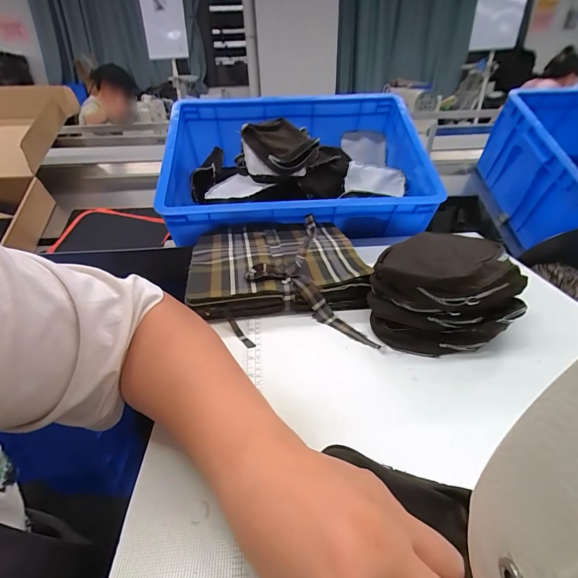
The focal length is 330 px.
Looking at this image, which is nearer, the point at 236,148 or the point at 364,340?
the point at 364,340

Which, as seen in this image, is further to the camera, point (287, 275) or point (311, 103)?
point (311, 103)

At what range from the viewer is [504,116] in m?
0.84

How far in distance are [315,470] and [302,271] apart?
11.43 inches

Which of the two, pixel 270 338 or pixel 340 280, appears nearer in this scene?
pixel 270 338

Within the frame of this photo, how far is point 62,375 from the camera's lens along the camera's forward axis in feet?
0.79

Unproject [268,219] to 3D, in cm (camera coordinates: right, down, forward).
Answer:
(-3.8, -12.7, 59.6)

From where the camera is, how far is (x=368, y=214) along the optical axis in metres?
0.61

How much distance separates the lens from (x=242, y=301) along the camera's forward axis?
41.9 cm

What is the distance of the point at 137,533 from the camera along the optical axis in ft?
0.75

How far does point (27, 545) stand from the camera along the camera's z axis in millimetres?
206

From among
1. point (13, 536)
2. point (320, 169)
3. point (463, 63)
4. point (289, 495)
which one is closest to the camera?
point (289, 495)

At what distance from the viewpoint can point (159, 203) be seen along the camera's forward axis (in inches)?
22.16

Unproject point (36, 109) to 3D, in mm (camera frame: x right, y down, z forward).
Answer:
(-668, -473, 867)

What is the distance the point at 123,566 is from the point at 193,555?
45mm

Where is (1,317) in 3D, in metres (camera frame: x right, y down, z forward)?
(-0.174, 0.017, 0.199)

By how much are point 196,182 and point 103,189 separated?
0.38m

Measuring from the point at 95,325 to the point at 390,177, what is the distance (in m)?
0.65

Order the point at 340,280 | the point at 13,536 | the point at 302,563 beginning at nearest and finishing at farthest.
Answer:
the point at 302,563, the point at 13,536, the point at 340,280

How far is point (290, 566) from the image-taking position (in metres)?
0.16

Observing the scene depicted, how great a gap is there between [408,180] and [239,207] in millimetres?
399

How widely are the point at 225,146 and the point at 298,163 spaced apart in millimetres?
246

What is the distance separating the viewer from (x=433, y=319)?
37.2 centimetres
